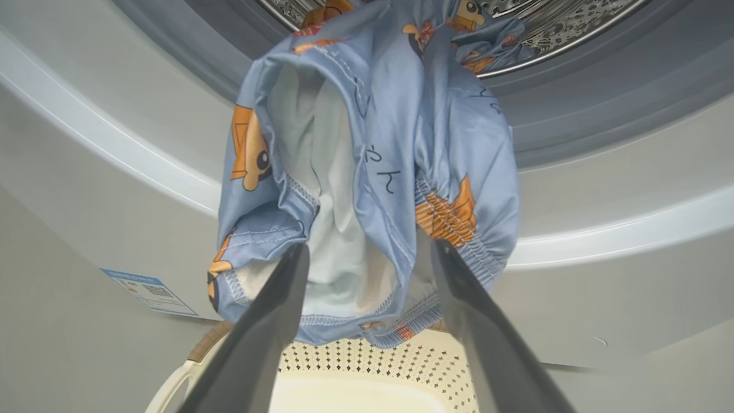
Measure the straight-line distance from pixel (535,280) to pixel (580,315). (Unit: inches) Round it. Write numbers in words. Three inches
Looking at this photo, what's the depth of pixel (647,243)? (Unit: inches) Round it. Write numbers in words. Seven inches
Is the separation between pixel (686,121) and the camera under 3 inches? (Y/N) N
